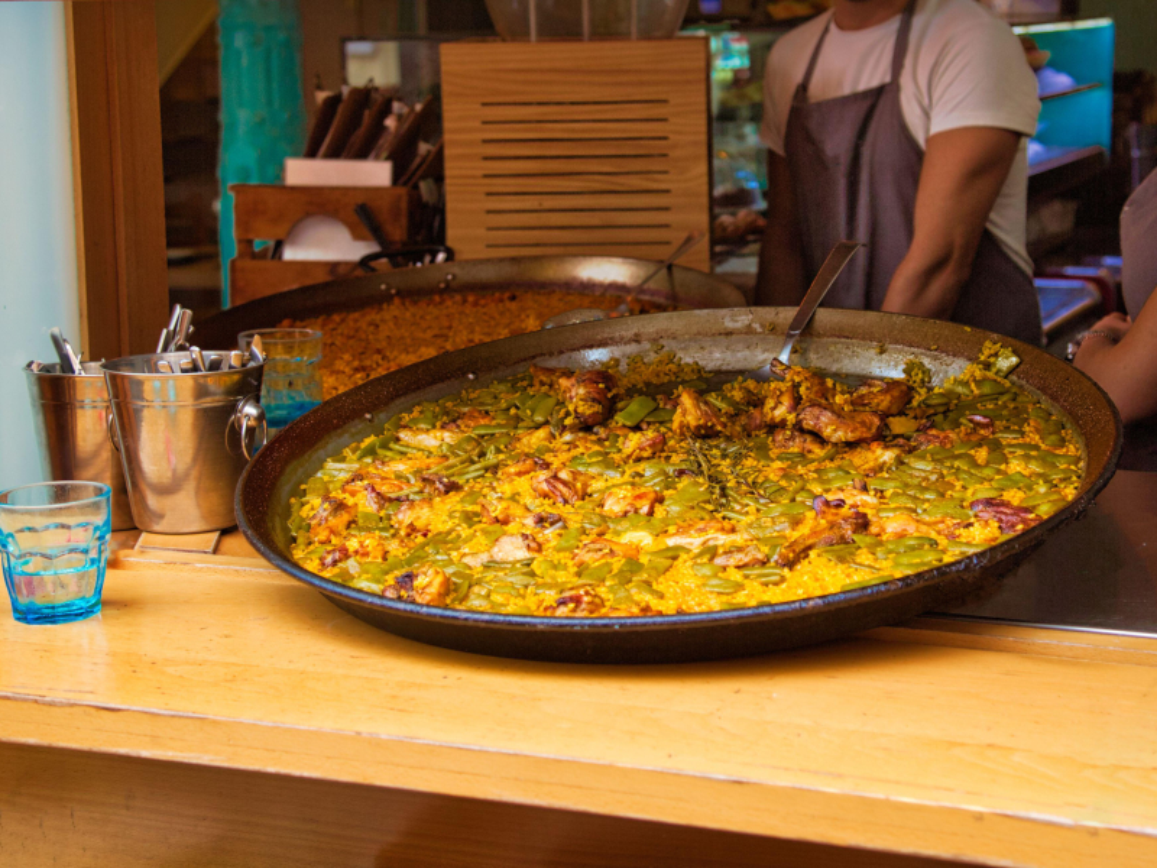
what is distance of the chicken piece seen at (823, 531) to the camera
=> Roughly 3.8 ft.
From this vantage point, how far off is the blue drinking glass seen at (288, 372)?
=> Estimated at 5.0 ft.
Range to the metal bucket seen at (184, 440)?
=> Depth: 4.2 ft.
